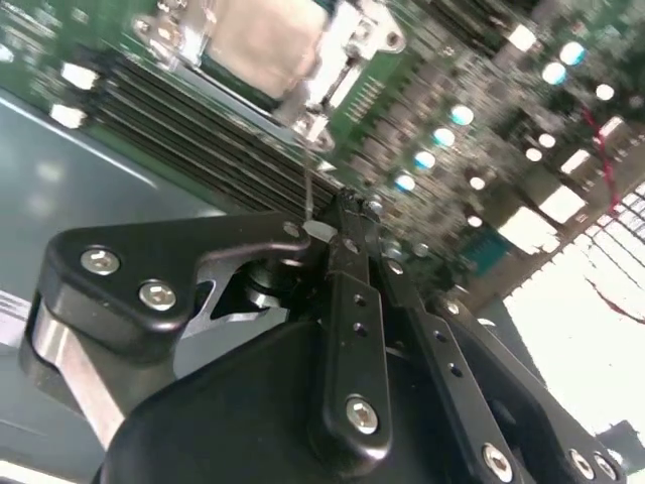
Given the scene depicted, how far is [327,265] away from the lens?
0.11m

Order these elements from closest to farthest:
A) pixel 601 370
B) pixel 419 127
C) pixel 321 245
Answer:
pixel 321 245 < pixel 419 127 < pixel 601 370

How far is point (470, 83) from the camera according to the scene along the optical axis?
0.597 ft

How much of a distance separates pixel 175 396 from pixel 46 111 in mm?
197

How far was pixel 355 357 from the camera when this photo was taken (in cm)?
7.3

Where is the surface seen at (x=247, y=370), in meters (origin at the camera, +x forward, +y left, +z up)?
(0.069, 0.013, -0.022)

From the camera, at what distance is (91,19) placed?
173 millimetres

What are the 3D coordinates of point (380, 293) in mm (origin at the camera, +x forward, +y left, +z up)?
(111, -17, -15)

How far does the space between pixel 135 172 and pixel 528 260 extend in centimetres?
20.4

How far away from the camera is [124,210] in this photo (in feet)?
0.68

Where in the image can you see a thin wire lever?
[306,171]

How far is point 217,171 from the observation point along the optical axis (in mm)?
208

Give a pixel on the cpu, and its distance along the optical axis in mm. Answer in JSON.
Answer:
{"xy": [264, 41], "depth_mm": 168}

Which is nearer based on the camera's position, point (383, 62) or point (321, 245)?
point (321, 245)

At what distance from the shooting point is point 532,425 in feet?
0.28

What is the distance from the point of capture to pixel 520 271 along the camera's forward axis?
20.1 cm

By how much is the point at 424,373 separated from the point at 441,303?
1.46 inches

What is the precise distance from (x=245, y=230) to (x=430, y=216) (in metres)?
0.14

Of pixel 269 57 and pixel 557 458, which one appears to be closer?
pixel 557 458
